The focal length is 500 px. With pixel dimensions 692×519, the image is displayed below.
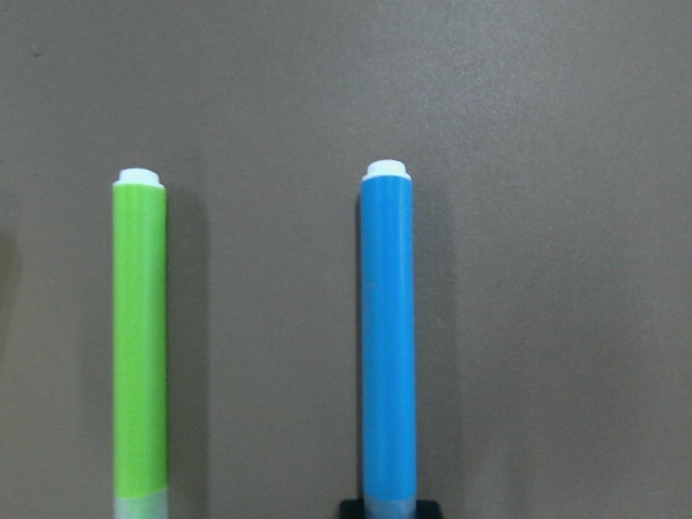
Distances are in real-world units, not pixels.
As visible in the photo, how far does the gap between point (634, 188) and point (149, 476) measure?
0.571 feet

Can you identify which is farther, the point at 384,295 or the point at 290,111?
the point at 290,111

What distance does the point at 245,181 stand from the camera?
166 mm

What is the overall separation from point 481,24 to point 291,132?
0.241 ft

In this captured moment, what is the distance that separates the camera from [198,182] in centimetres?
16.6

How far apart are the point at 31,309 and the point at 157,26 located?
0.105 meters

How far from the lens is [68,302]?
0.537 feet

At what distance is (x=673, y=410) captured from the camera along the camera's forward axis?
0.153m

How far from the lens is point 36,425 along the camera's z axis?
16.0 cm

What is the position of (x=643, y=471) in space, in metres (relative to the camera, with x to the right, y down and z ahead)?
(0.091, 0.066, 0.152)

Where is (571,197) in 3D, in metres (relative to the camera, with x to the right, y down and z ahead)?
(0.073, -0.019, 0.161)

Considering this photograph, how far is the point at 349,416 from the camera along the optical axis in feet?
0.515

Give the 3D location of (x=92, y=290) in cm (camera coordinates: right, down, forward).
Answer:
(-8.3, 1.1, 16.4)

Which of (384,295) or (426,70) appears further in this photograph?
(426,70)

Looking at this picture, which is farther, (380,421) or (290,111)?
(290,111)

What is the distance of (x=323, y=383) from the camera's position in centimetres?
15.8

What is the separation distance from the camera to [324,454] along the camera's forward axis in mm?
156

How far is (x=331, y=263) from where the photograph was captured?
0.531ft

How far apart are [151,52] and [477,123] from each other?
4.46 inches

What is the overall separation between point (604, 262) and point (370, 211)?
78mm

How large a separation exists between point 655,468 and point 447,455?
0.064m
